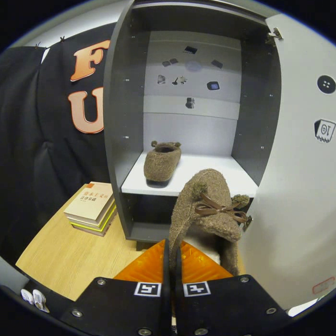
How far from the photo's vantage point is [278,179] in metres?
0.261

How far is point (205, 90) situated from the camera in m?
0.474

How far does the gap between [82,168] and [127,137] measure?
0.567 metres

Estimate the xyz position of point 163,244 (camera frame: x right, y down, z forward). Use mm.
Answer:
(-5, 80, 129)

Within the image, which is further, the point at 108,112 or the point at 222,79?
the point at 222,79

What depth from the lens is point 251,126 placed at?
16.00 inches

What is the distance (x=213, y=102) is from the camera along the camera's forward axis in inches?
19.34

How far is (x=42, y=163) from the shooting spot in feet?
2.185

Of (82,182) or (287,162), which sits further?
(82,182)

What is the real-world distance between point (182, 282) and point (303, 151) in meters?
0.275

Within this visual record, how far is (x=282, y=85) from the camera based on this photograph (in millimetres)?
223

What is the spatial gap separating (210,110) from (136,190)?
1.322 ft

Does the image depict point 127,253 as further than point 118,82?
Yes

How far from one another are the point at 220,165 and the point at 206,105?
0.798 ft

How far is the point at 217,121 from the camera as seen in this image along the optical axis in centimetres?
52.1

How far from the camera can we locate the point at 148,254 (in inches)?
4.30

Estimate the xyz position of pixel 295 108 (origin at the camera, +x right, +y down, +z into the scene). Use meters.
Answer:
(0.235, -0.132, 0.199)
